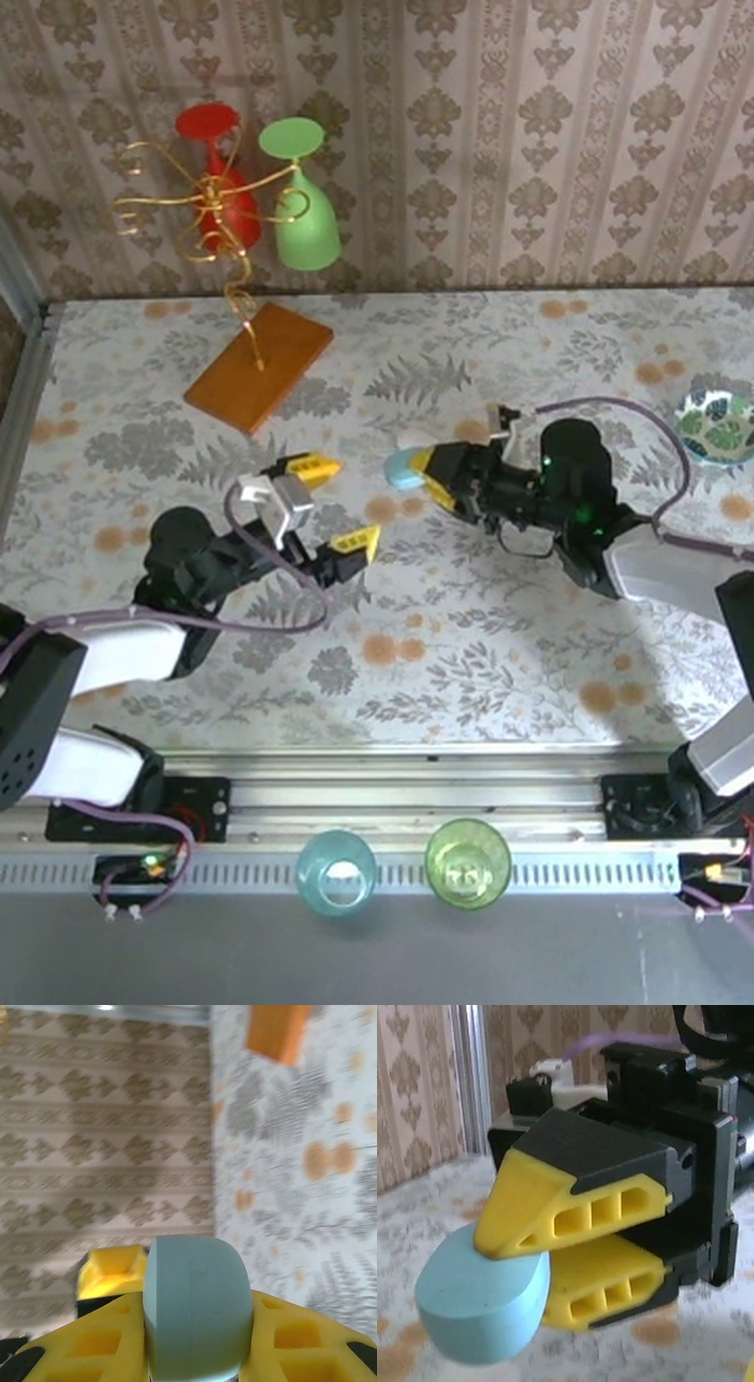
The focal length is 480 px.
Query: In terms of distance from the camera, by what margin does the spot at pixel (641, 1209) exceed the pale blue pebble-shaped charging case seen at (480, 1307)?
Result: roughly 0.028 m
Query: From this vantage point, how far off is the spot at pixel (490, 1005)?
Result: roughly 0.814 m
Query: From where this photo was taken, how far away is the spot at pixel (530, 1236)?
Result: roughly 0.159 m
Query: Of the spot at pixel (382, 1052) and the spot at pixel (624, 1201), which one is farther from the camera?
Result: the spot at pixel (382, 1052)
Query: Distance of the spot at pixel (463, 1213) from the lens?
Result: roughly 0.630 m
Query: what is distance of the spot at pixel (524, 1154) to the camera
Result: roughly 0.166 m
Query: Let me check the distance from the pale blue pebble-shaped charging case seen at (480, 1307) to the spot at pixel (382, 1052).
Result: roughly 0.648 m
